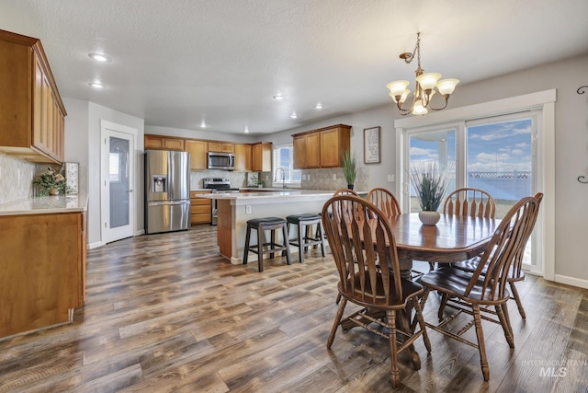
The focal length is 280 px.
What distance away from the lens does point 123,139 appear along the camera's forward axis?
17.0 ft

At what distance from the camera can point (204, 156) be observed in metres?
6.87

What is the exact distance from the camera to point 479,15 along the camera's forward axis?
212 cm

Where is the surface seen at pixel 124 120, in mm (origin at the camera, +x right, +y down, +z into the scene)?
(-3100, -1395, 5168)

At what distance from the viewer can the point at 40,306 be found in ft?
6.59

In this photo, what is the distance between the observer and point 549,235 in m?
3.03

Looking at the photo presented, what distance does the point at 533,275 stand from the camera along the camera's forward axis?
10.5 ft

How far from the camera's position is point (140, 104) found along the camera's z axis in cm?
455

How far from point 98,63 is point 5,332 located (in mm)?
2557

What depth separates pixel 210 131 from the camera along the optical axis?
277 inches

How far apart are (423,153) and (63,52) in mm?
4495

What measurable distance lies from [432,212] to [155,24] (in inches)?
104

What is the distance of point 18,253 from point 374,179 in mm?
4417

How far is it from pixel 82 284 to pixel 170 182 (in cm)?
389

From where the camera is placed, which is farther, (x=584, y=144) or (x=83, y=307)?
(x=584, y=144)

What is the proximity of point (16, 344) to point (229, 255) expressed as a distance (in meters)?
2.11

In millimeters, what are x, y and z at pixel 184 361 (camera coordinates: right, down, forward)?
(-647, 969, 1665)

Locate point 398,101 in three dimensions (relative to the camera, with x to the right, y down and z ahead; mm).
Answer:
(897, -814, 2430)

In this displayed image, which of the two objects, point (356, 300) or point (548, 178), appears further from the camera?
point (548, 178)

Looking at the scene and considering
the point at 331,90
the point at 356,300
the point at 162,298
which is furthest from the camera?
the point at 331,90

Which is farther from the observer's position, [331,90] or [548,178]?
[331,90]

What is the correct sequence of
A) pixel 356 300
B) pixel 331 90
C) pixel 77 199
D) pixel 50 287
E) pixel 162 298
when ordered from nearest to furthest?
pixel 356 300 < pixel 50 287 < pixel 162 298 < pixel 77 199 < pixel 331 90

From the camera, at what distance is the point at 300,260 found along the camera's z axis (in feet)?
12.1
